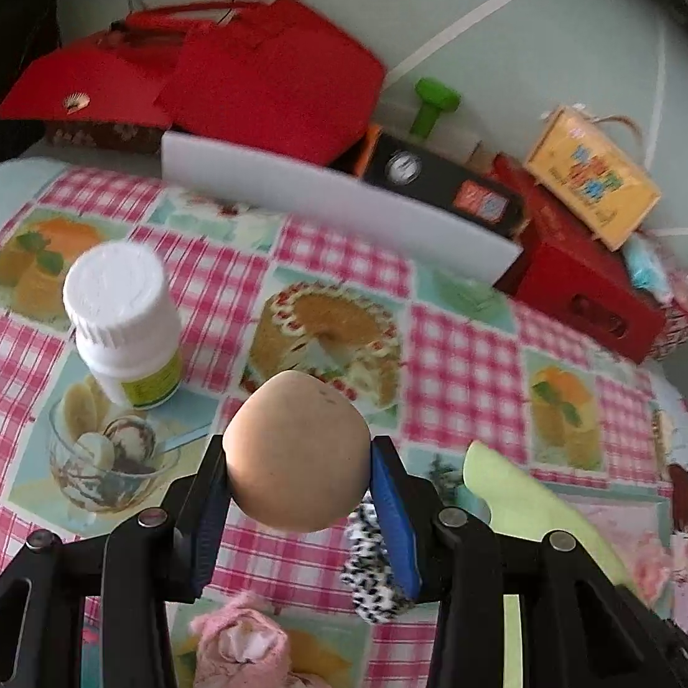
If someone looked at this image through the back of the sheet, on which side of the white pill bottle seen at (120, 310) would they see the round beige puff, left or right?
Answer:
Left
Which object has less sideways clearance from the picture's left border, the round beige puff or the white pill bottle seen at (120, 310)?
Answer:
The white pill bottle
